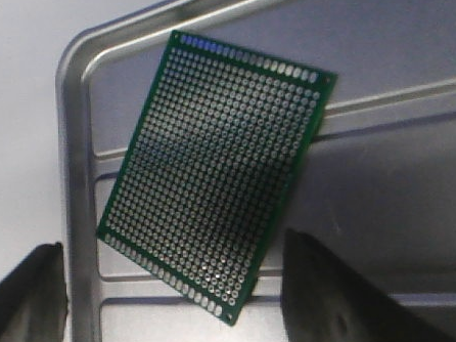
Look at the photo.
To center on the shallow silvery-grey ribbed metal tray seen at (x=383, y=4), the arm must translate right.
Along the gripper's pointing direction, the shallow silvery-grey ribbed metal tray lies ahead of the fingertips by 4.7 centimetres.
The TCP, moving up or down in the tool frame to center on the shallow silvery-grey ribbed metal tray, needs to go 5.6 centimetres up.
